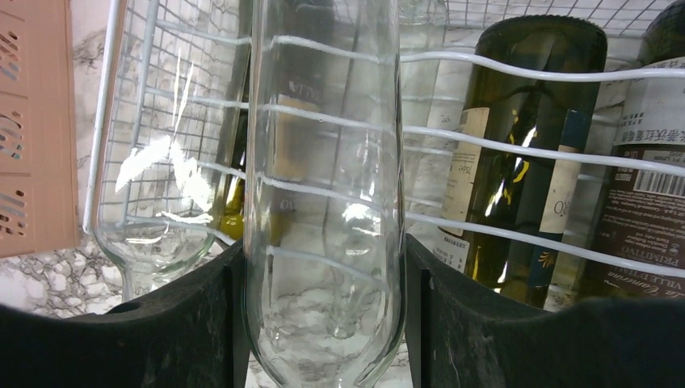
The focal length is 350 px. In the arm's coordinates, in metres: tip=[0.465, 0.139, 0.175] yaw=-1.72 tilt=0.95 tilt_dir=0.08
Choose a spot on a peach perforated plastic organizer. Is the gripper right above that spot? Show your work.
Peach perforated plastic organizer: pixel (39, 225)
Going straight down, the gripper lands at: (332, 240)
Offset right in the picture ≈ -0.373 m
Offset up in the picture ≈ 0.000 m
Picture right, in the arm's axes = (cos(yaw), sin(yaw)) = (cos(-1.72), sin(-1.72)) = (-0.149, -0.989)
Picture up, in the arm's axes = (-sin(yaw), cos(yaw)) = (0.989, -0.149)
Move = offset right × picture right + offset up × picture up = -0.373 × (-0.149, -0.989) + 0.000 × (0.989, -0.149) = (0.056, 0.369) m
Target = tip + move = (0.465, 0.139) + (0.056, 0.369) = (0.521, 0.508) m
Length of the move = √(0.056² + 0.369²) = 0.373 m
Lined up (within 0.02 m)? 0.373 ≥ 0.02, so no
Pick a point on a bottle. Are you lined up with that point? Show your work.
Bottle: pixel (510, 189)
Going straight down, the gripper lands at: (332, 240)
Offset right in the picture ≈ 0.079 m
Offset up in the picture ≈ 0.024 m
Picture right, in the arm's axes = (cos(yaw), sin(yaw)) = (cos(-1.72), sin(-1.72)) = (-0.149, -0.989)
Picture up, in the arm's axes = (-sin(yaw), cos(yaw)) = (0.989, -0.149)
Move = offset right × picture right + offset up × picture up = 0.079 × (-0.149, -0.989) + 0.024 × (0.989, -0.149) = (0.012, -0.082) m
Target = tip + move = (0.465, 0.139) + (0.012, -0.082) = (0.477, 0.057) m
Length of the move = √(0.012² + (-0.082)²) = 0.083 m
Lined up (within 0.02 m)? 0.083 ≥ 0.02, so no
